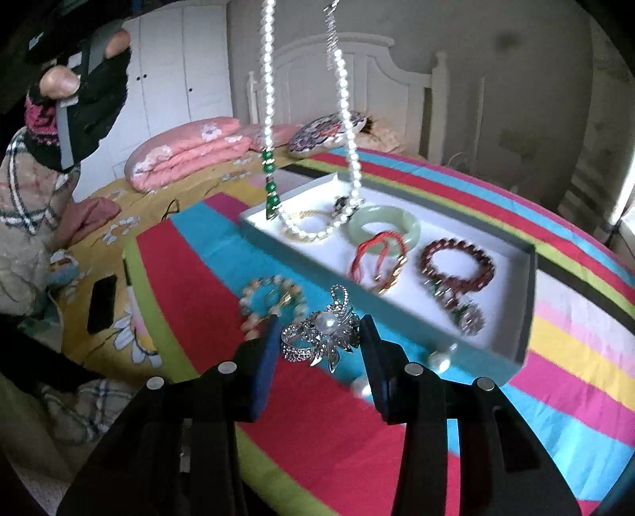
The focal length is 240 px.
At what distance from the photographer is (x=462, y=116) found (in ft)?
2.678

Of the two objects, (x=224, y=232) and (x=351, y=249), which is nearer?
(x=351, y=249)

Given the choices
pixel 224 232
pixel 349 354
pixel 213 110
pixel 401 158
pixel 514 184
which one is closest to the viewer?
pixel 349 354

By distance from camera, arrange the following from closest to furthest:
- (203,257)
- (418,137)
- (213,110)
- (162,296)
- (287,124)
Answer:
(162,296) < (203,257) < (418,137) < (287,124) < (213,110)

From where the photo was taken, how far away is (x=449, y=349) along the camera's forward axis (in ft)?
0.455

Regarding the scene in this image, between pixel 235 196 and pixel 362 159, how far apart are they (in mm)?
295

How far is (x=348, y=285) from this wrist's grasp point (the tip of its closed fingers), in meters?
0.059

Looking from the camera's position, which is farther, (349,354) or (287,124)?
(287,124)

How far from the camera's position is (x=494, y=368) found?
117 millimetres

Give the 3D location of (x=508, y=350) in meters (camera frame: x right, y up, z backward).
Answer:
(0.142, -0.066, -0.134)

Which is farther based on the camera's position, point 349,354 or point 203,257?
point 203,257

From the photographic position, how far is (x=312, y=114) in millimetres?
1370

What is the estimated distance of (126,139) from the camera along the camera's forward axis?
1368 millimetres

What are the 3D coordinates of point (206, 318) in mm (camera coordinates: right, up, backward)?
(-96, -48, -189)

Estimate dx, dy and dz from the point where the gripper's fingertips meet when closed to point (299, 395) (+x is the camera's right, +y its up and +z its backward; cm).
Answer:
(-1.4, -4.8, -1.0)

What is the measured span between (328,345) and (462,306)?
11.5cm

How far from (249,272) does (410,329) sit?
0.513 feet

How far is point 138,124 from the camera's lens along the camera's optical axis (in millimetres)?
1386

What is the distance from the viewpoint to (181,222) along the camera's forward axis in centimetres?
33.2

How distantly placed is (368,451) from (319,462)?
2.8cm

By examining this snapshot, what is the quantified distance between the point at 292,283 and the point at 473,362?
6.16 inches

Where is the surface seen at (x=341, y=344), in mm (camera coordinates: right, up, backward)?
(11, -42, -121)

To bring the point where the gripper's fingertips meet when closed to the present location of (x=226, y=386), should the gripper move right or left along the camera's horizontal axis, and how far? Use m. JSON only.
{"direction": "left", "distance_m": 0.030}

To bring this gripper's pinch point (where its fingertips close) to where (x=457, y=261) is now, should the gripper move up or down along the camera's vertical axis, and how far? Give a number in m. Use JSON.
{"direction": "up", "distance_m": 0.037}

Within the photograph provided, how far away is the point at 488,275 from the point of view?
0.627 feet

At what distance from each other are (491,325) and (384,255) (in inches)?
4.60

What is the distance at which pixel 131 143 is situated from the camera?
142.6 cm
